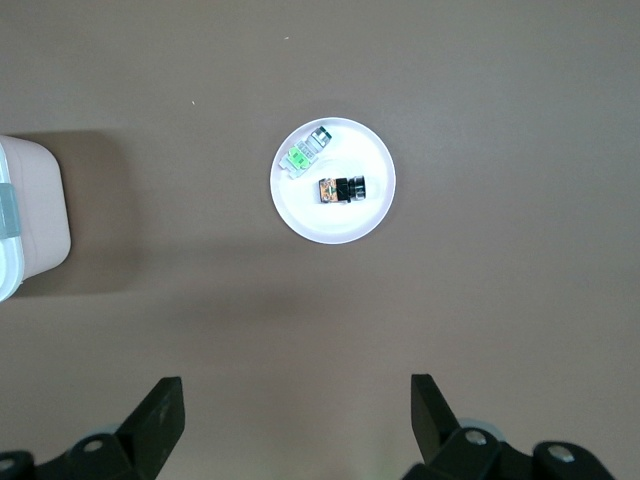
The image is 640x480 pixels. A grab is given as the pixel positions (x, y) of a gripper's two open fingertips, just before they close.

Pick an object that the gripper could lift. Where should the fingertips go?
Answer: [[341, 171], [343, 209]]

